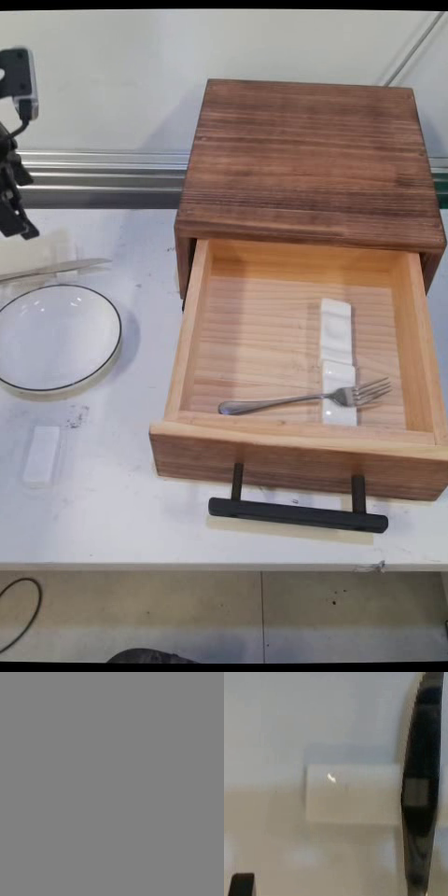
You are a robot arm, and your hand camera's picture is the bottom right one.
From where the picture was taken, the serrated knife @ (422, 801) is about 30 cm away.
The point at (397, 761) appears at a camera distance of 32 cm.
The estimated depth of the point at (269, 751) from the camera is 33 cm.
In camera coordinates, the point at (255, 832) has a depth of 33 cm.
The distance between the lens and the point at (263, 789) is 33 cm.
